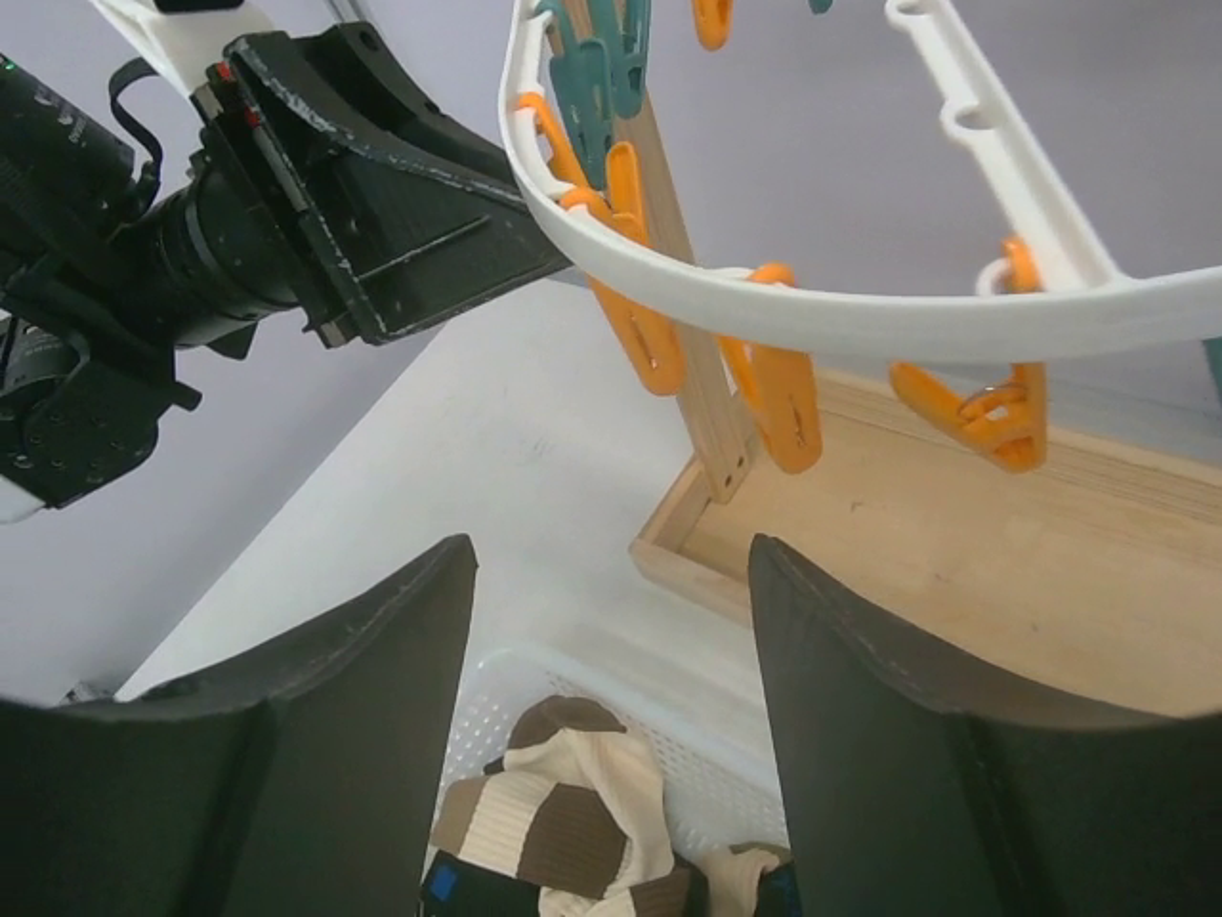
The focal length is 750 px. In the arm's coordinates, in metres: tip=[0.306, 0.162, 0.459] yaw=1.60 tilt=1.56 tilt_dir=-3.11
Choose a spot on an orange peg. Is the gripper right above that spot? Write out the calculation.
Orange peg: at (1020, 411)
Going straight down, the gripper lands at: (830, 894)
Offset right in the image ≈ 0.085 m
Offset up in the image ≈ 0.026 m
Image right, in the arm's axes = (cos(yaw), sin(yaw)) = (cos(1.60), sin(1.60)) = (-0.029, 1.000)
Image up, in the arm's axes = (-sin(yaw), cos(yaw)) = (-1.000, -0.029)
Move = offset right × image right + offset up × image up = 0.085 × (-0.029, 1.000) + 0.026 × (-1.000, -0.029) = (-0.028, 0.084) m
Goal = tip + move = (0.306, 0.162) + (-0.028, 0.084) = (0.278, 0.246) m
Distance to move = √((-0.028)² + 0.084²) = 0.089 m
Lined up (within 0.02 m)? 0.089 ≥ 0.02, so no
